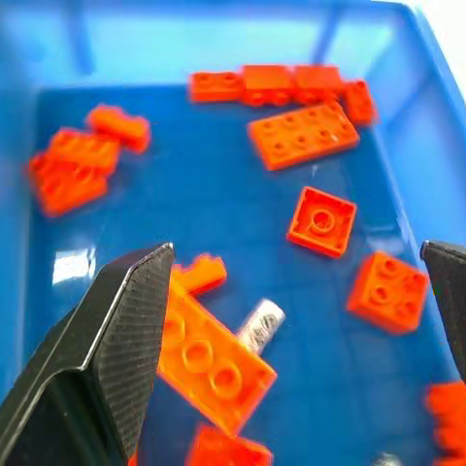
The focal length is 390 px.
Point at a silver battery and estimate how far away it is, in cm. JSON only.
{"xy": [264, 319], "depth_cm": 17.1}
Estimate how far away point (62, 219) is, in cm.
18.0
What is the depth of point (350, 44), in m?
0.224
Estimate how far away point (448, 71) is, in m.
0.186
